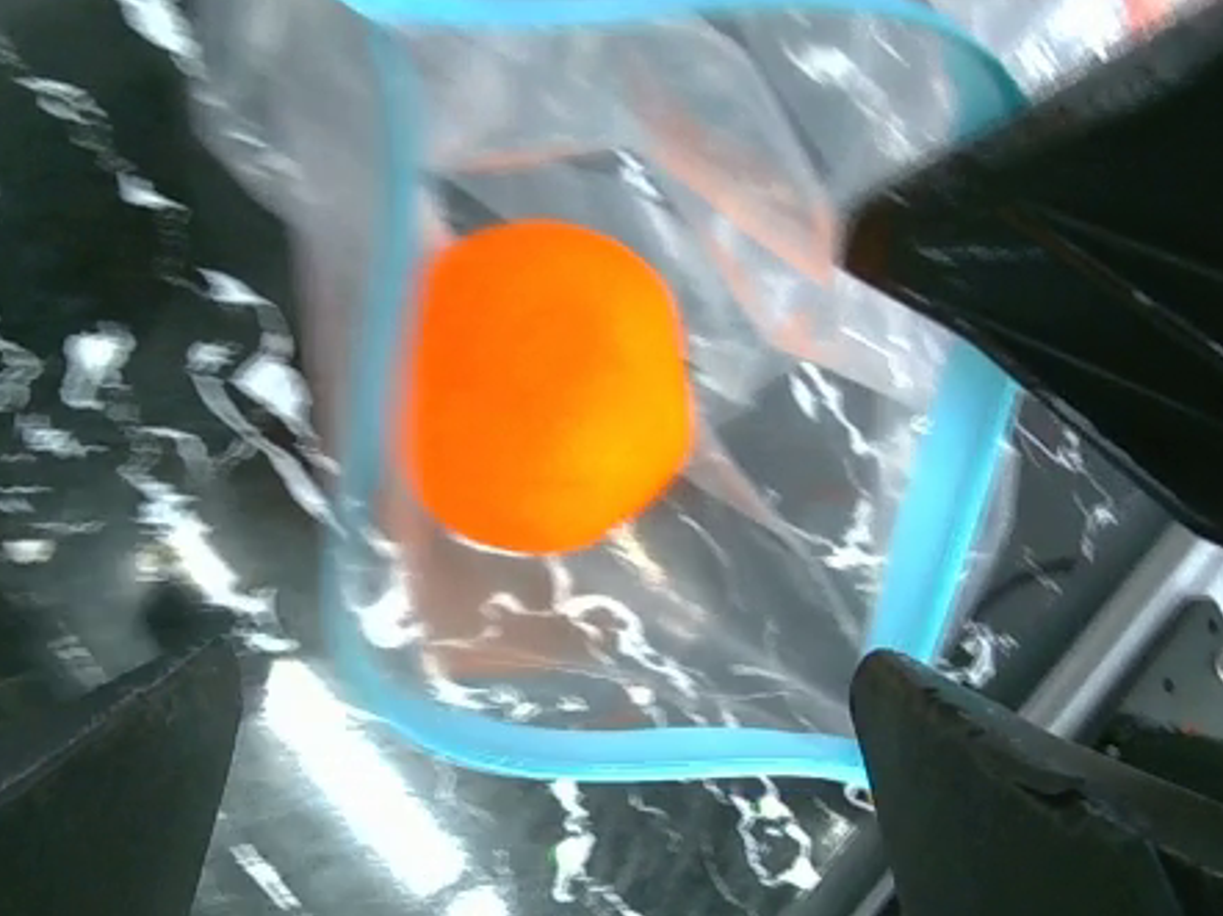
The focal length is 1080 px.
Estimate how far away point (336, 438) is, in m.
0.321
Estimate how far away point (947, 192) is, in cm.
15.4
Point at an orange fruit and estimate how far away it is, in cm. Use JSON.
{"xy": [546, 399], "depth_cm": 22.9}
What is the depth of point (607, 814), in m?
0.358
